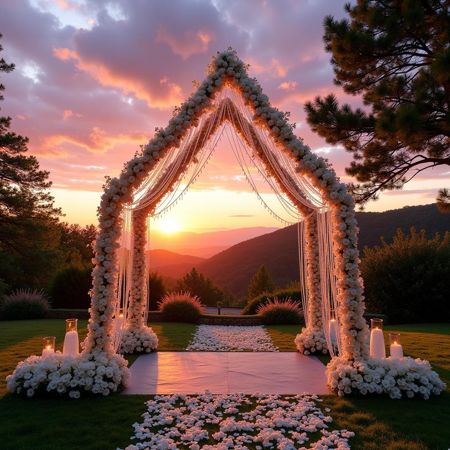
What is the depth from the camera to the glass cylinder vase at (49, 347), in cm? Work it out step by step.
Edges: (49, 336), (48, 357)
True size across the line of sight ≈ 31.7 cm
Size in the image = √((49 − 48)² + (357 − 336)²) = 21 px
Focal length ≈ 340 px
Depth = focal length × true size / size in the image = 340 × 31.7 / 21 = 513.2 cm
